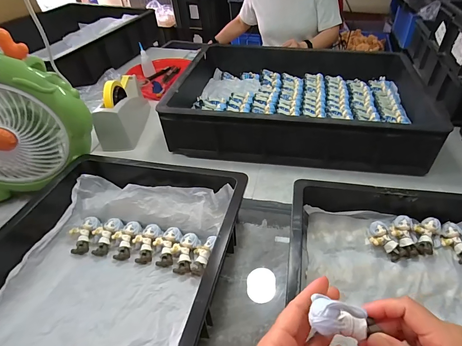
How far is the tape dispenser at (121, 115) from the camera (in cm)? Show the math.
Opposite edges: (135, 76), (104, 151)
Actual size ≈ 20.5 cm
Size in pixels = √((135 - 104)² + (151 - 76)²) = 81 px
Focal length ≈ 280 px
Depth = focal length · actual size / size in pixels = 280 · 20.5 / 81 = 70.9 cm
